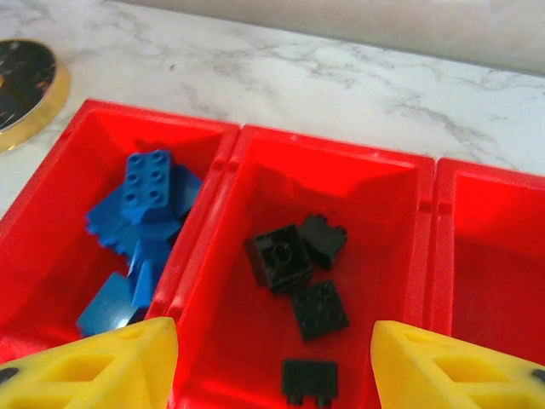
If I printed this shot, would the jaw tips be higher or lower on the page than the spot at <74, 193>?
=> lower
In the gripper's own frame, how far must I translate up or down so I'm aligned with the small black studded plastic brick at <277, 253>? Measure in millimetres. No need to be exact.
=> 41 mm down
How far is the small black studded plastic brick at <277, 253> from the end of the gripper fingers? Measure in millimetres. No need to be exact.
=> 116 mm
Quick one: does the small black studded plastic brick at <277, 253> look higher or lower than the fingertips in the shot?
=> higher
